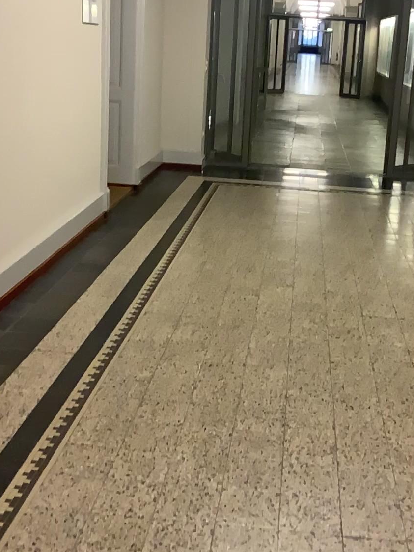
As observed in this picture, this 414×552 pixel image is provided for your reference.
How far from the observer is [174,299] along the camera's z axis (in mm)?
4526

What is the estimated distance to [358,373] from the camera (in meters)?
3.68

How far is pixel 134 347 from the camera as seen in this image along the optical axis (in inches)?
152

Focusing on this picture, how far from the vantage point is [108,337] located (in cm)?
397

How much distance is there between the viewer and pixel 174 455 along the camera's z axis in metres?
2.95

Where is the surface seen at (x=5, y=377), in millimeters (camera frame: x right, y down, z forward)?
(-858, 426, 3483)

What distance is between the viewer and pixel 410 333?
4188 mm

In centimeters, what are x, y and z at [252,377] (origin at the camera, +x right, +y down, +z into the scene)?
(20, 45, 360)

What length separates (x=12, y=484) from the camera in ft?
8.99

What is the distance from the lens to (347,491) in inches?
109

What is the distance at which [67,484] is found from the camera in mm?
2755
